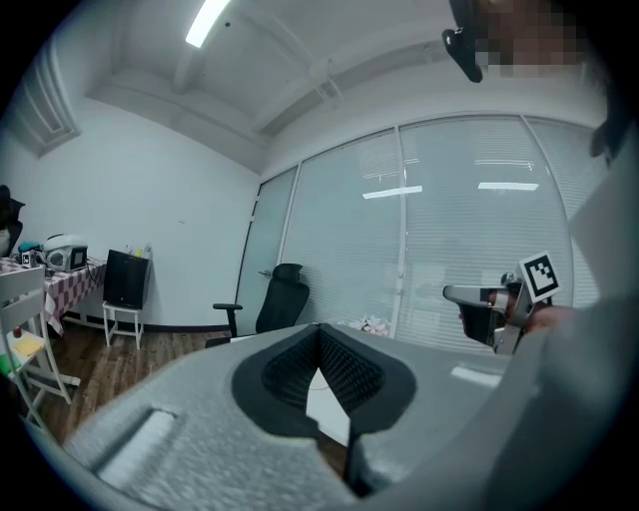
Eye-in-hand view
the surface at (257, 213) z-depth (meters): 2.09
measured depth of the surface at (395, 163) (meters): 0.95
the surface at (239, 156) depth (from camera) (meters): 1.98
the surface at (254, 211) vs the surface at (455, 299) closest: surface at (455, 299)
